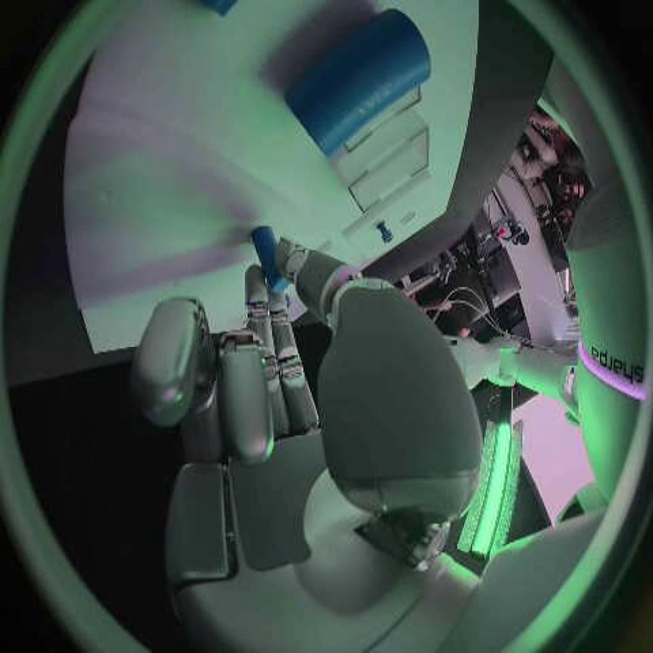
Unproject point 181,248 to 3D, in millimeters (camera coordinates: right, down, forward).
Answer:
(-97, -43, 102)

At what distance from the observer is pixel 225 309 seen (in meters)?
0.215

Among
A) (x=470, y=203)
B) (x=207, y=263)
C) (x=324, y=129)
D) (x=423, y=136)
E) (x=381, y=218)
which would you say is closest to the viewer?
(x=324, y=129)

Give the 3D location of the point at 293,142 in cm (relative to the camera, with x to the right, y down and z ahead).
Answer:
(-1.7, -8.5, 8.6)

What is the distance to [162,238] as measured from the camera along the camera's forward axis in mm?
85

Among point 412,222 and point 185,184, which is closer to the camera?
point 185,184

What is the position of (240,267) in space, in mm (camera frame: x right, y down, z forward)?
(-76, -44, 159)

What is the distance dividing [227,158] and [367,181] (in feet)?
0.306

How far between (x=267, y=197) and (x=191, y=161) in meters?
0.056

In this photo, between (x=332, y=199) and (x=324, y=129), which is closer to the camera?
(x=324, y=129)

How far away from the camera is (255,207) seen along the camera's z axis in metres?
0.113

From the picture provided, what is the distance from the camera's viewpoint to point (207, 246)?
116mm

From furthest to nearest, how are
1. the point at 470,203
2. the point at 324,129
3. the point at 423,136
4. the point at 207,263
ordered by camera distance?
1. the point at 470,203
2. the point at 207,263
3. the point at 423,136
4. the point at 324,129

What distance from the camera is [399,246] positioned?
1.121 feet

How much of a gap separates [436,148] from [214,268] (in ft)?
0.737

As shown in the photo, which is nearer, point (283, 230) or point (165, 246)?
point (165, 246)

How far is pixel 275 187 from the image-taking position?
4.27 inches

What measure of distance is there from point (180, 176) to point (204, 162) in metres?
0.014

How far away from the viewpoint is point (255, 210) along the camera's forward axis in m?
0.116

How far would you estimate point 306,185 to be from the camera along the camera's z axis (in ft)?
0.395

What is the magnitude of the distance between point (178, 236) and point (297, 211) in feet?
0.298

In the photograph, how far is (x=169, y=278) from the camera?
0.374 feet

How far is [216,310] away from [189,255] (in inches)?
4.07
